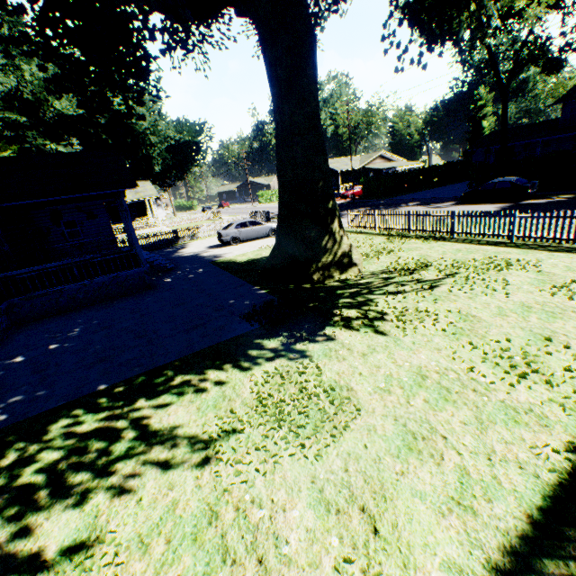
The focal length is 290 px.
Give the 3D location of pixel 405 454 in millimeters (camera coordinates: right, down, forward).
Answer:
(1595, 2268, 3912)

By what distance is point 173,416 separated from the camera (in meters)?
5.27

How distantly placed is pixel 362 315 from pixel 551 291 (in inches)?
195

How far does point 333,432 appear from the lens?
14.5 ft

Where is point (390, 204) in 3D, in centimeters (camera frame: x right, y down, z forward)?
(1087, -886, 3066)

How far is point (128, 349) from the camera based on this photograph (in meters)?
8.02

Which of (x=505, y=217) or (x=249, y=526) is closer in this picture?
(x=249, y=526)

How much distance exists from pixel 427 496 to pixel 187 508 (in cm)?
295

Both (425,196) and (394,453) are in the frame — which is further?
(425,196)

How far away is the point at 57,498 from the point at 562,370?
26.8ft

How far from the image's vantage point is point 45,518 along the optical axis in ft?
12.5

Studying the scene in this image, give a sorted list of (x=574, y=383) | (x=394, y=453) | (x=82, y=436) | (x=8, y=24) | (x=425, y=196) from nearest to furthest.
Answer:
(x=394, y=453) < (x=574, y=383) < (x=82, y=436) < (x=425, y=196) < (x=8, y=24)

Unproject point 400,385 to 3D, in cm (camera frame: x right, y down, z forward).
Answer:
(202, 175, 516)

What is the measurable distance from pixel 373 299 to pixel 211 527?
6900mm

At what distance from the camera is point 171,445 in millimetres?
4637

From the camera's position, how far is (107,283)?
41.0ft

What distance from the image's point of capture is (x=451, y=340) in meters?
6.21

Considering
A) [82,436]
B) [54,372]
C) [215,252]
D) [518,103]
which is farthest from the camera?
[518,103]

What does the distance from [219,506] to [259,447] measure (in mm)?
880

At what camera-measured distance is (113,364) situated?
734 centimetres

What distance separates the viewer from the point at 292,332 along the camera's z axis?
7.57 metres

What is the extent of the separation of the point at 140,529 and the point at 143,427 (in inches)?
73.1

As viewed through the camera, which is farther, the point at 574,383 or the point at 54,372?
the point at 54,372
